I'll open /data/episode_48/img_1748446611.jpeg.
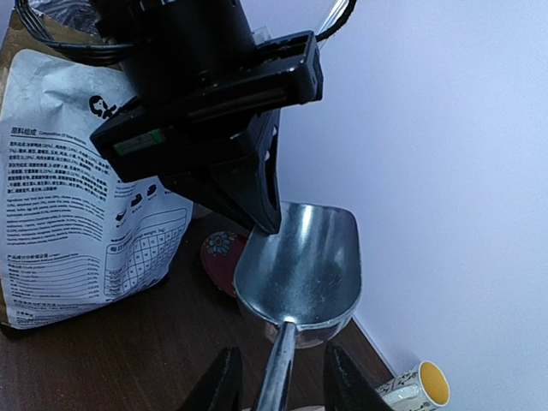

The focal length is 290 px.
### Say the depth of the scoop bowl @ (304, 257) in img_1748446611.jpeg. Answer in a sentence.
Relative to the camera, the scoop bowl @ (304, 257) in img_1748446611.jpeg sits at a depth of 14.6 cm.

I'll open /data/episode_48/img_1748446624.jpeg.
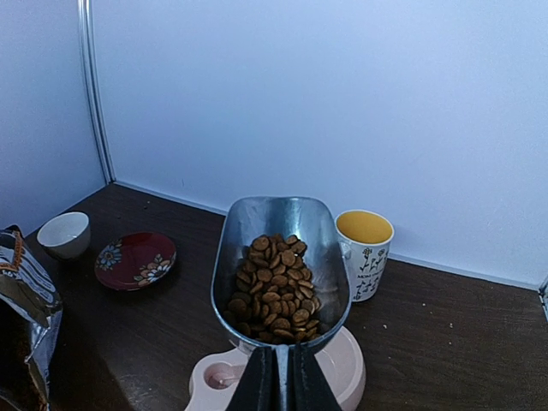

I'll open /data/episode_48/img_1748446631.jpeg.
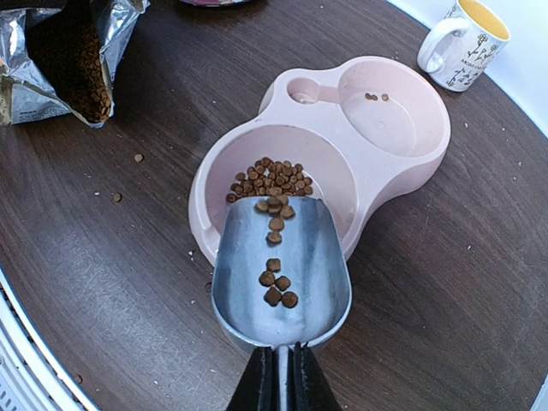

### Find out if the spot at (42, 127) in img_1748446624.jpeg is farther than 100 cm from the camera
Nope.

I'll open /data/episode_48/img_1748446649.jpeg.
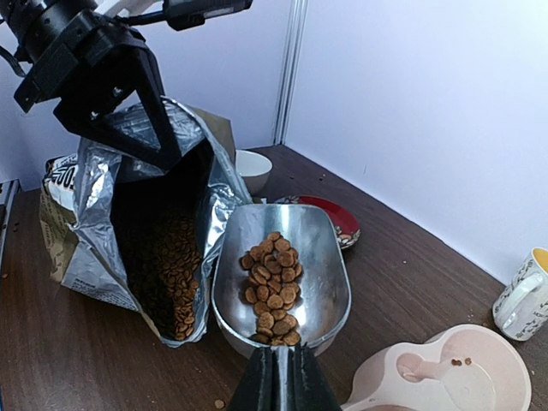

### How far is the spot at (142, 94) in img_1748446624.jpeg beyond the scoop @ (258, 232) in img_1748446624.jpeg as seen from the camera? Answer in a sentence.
The distance from the camera to the spot at (142, 94) in img_1748446624.jpeg exceeds that to the scoop @ (258, 232) in img_1748446624.jpeg by 44.4 cm.

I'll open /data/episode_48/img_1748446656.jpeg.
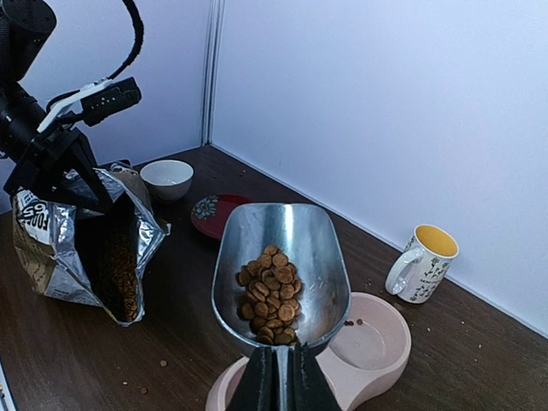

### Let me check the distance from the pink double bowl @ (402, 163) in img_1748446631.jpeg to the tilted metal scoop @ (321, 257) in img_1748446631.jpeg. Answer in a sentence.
Measured point to point, the pink double bowl @ (402, 163) in img_1748446631.jpeg and the tilted metal scoop @ (321, 257) in img_1748446631.jpeg are 15.9 cm apart.

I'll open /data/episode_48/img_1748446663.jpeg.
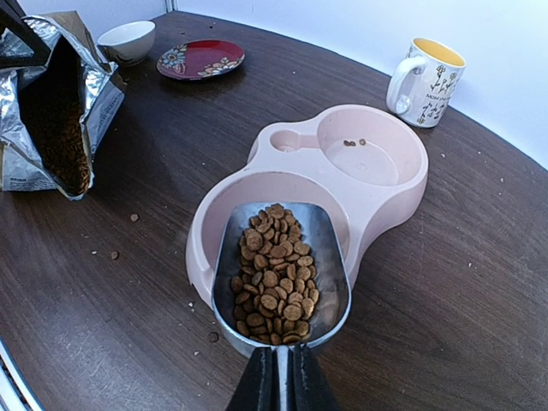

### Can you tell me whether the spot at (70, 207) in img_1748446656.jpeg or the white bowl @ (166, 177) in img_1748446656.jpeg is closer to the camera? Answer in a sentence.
Between the spot at (70, 207) in img_1748446656.jpeg and the white bowl @ (166, 177) in img_1748446656.jpeg, the lens is nearest to the spot at (70, 207) in img_1748446656.jpeg.

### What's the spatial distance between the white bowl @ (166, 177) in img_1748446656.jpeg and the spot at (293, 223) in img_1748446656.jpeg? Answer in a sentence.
Going straight from the white bowl @ (166, 177) in img_1748446656.jpeg to the spot at (293, 223) in img_1748446656.jpeg covers 52.7 cm.

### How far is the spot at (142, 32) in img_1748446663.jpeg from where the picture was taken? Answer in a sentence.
Relative to the camera, the spot at (142, 32) in img_1748446663.jpeg sits at a depth of 46.9 cm.

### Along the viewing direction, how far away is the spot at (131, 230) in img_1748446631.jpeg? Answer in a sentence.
The distance between the lens and the spot at (131, 230) in img_1748446631.jpeg is 25.4 cm.

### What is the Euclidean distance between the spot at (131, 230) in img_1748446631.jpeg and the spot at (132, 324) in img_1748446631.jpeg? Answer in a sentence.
A string stretched from the spot at (131, 230) in img_1748446631.jpeg to the spot at (132, 324) in img_1748446631.jpeg would measure 8.9 cm.

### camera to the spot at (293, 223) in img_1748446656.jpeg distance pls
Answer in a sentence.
Judging by eye, the spot at (293, 223) in img_1748446656.jpeg is 17.9 cm from the camera.

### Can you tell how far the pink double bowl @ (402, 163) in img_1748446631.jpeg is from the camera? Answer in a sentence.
The pink double bowl @ (402, 163) in img_1748446631.jpeg lies at roughly 24.4 cm from the camera.

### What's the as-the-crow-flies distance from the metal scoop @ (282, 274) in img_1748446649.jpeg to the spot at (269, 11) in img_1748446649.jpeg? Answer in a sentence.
The distance of the metal scoop @ (282, 274) in img_1748446649.jpeg from the spot at (269, 11) in img_1748446649.jpeg is about 74.2 cm.

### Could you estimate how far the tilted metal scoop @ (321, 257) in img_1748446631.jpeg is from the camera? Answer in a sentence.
In camera coordinates, the tilted metal scoop @ (321, 257) in img_1748446631.jpeg has a depth of 13.0 cm.

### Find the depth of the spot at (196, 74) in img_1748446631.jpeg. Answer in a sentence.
The distance from the camera to the spot at (196, 74) in img_1748446631.jpeg is 31.7 cm.

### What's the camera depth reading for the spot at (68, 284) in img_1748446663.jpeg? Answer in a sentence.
Along the camera's viewing axis, the spot at (68, 284) in img_1748446663.jpeg is 23.5 cm out.

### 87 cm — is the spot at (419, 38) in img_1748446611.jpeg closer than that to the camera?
Yep.

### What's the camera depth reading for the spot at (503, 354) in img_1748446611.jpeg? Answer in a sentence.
The spot at (503, 354) in img_1748446611.jpeg lies at roughly 38.0 cm from the camera.

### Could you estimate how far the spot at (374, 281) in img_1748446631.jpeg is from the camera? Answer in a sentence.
The spot at (374, 281) in img_1748446631.jpeg is at a depth of 26.0 cm.

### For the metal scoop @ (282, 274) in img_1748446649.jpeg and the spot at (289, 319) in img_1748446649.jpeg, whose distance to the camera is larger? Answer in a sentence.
Comparing the spot at (289, 319) in img_1748446649.jpeg and the metal scoop @ (282, 274) in img_1748446649.jpeg, the more distant object is the metal scoop @ (282, 274) in img_1748446649.jpeg.

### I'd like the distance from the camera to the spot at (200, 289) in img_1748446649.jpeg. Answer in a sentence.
Looking through the camera, the spot at (200, 289) in img_1748446649.jpeg is about 22.0 cm away.

